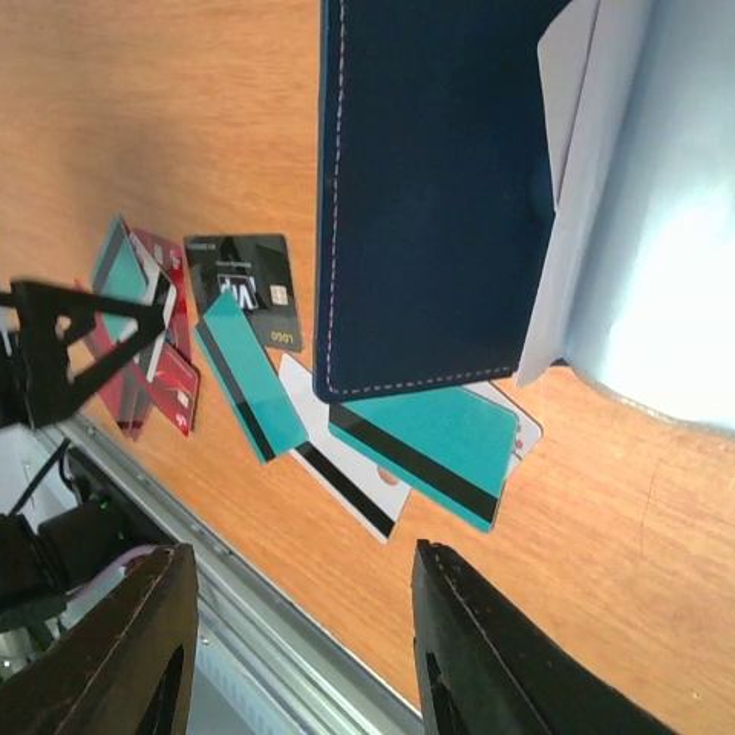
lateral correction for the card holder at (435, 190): right
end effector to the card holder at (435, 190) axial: 7.1 cm
